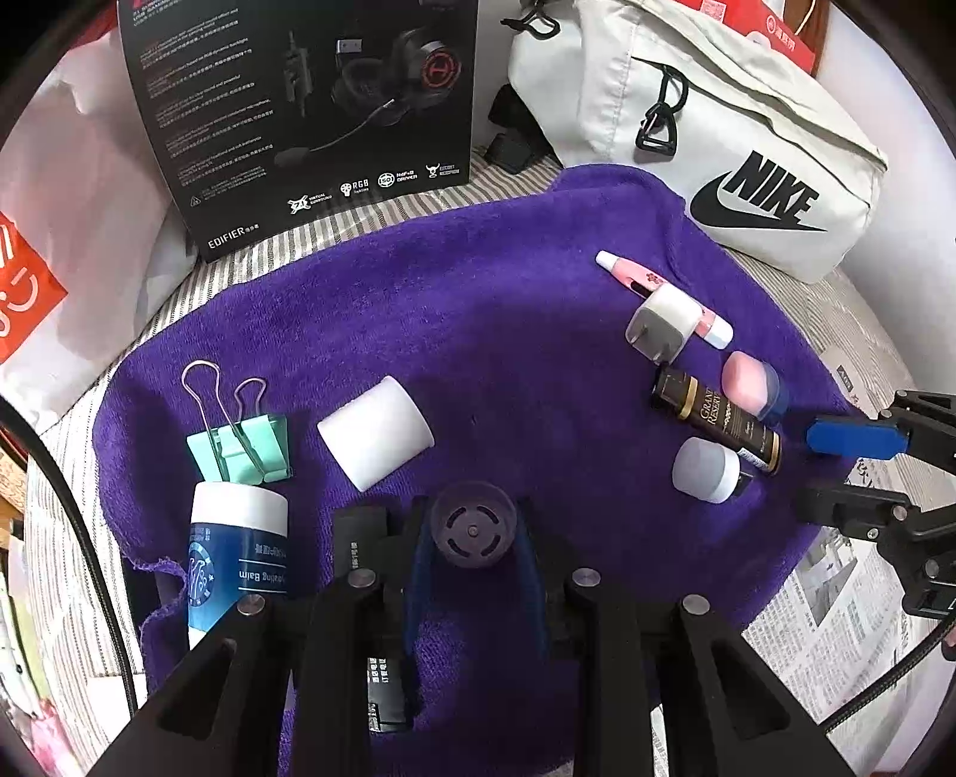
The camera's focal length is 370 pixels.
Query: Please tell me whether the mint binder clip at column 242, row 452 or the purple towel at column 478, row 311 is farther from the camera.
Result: The purple towel.
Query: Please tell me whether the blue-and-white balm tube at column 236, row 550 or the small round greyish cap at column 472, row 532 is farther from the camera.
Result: The small round greyish cap.
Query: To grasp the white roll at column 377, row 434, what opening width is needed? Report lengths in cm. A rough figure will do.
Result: ~3 centimeters.
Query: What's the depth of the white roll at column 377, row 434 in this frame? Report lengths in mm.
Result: ~113 millimeters.
